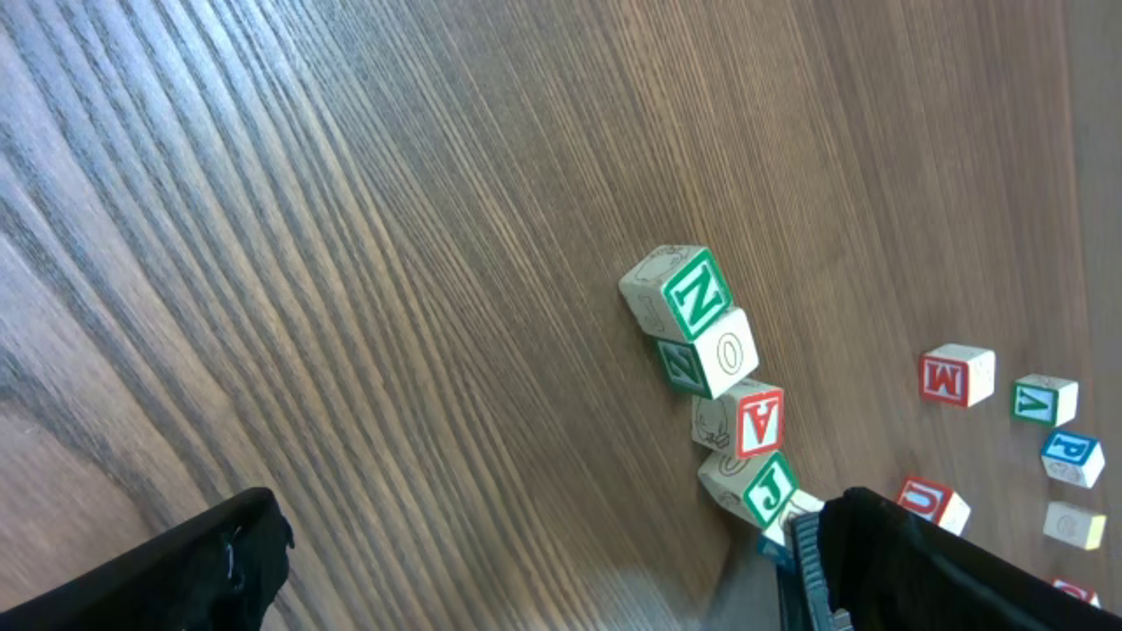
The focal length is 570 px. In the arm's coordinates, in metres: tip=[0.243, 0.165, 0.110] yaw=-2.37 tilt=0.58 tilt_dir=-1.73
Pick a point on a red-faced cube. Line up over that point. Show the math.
Red-faced cube: pixel (738, 419)
Spot straight below the gripper: (395, 372)
Offset right in the image: about 0.142 m
Offset up in the image: about -0.029 m
Image right, in the arm's axes = (cos(yaw), sin(yaw)) = (cos(-2.37), sin(-2.37)) = (-0.717, -0.697)
Image up, in the arm's axes = (-sin(yaw), cos(yaw)) = (0.697, -0.717)
Move = offset right * image right + offset up * image up = 0.142 * (-0.717, -0.697) + (-0.029) * (0.697, -0.717) = (-0.122, -0.078) m
Target = tip + move = (0.243, 0.165) + (-0.122, -0.078) = (0.121, 0.087) m
Length of the move = sqrt((-0.122)^2 + (-0.078)^2) = 0.145 m
Already lined up (within 0.02 m)? 0.145 >= 0.02, so no
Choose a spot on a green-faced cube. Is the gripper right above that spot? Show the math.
Green-faced cube: pixel (675, 291)
Spot straight below the gripper: (395, 372)
Offset right in the image: about 0.104 m
Offset up in the image: about 0.028 m
Image right, in the arm's axes = (cos(yaw), sin(yaw)) = (cos(-2.37), sin(-2.37)) = (-0.717, -0.697)
Image up, in the arm's axes = (-sin(yaw), cos(yaw)) = (0.697, -0.717)
Move = offset right * image right + offset up * image up = 0.104 * (-0.717, -0.697) + 0.028 * (0.697, -0.717) = (-0.055, -0.093) m
Target = tip + move = (0.243, 0.165) + (-0.055, -0.093) = (0.188, 0.072) m
Length of the move = sqrt((-0.055)^2 + (-0.093)^2) = 0.108 m
Lined up (within 0.02 m)? 0.108 >= 0.02, so no
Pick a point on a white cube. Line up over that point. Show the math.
White cube: pixel (956, 367)
Spot straight below the gripper: (395, 372)
Offset right in the image: about 0.339 m
Offset up in the image: about -0.026 m
Image right, in the arm's axes = (cos(yaw), sin(yaw)) = (cos(-2.37), sin(-2.37)) = (-0.717, -0.697)
Image up, in the arm's axes = (-sin(yaw), cos(yaw)) = (0.697, -0.717)
Move = offset right * image right + offset up * image up = 0.339 * (-0.717, -0.697) + (-0.026) * (0.697, -0.717) = (-0.261, -0.218) m
Target = tip + move = (0.243, 0.165) + (-0.261, -0.218) = (-0.018, -0.053) m
Length of the move = sqrt((-0.261)^2 + (-0.218)^2) = 0.340 m
Already lined up (within 0.02 m)? 0.340 >= 0.02, so no
